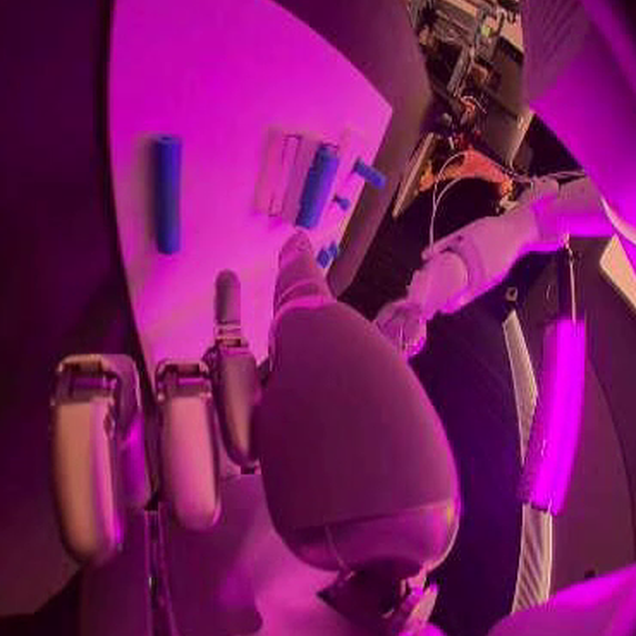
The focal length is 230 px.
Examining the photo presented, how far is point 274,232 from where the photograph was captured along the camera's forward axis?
215 mm

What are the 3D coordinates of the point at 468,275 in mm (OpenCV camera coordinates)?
(285, -65, 391)

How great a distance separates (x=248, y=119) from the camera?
121 mm

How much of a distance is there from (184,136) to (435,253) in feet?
1.46

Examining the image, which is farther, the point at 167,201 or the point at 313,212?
the point at 313,212

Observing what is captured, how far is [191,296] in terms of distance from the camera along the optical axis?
156 millimetres

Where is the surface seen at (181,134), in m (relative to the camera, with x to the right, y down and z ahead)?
(-0.065, -0.076, 0.089)

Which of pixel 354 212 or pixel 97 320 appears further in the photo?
pixel 354 212

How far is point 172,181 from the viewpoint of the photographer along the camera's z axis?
0.08 m

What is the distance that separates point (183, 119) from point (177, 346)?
13.9cm

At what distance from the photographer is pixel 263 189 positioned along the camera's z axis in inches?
6.58

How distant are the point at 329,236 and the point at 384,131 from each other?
0.563 ft

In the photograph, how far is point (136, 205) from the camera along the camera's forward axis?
3.36 inches

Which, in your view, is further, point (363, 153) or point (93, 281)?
point (363, 153)

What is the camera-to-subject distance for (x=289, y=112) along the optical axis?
0.483ft

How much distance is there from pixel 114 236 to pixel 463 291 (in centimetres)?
48.4

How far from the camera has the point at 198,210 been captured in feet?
0.41
